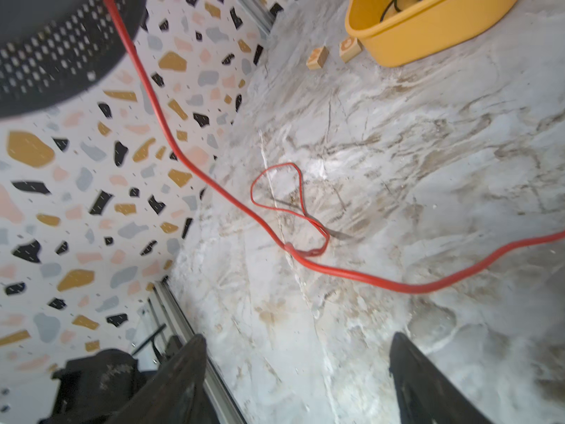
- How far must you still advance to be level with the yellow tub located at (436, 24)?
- 207 mm in the pointing direction.
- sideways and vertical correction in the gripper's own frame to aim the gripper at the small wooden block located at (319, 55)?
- Shift 40 mm to the right and 123 mm up.
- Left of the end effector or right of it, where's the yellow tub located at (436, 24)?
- Right.
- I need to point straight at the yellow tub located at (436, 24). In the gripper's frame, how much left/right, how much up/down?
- In the tool frame, pointing the fingers straight at the yellow tub located at (436, 24) calls for a shift of 132 mm to the right and 132 mm up.
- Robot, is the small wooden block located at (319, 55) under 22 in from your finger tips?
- yep
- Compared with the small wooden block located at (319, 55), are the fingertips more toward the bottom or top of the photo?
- The fingertips are nearer the bottom of the photo than the small wooden block located at (319, 55).
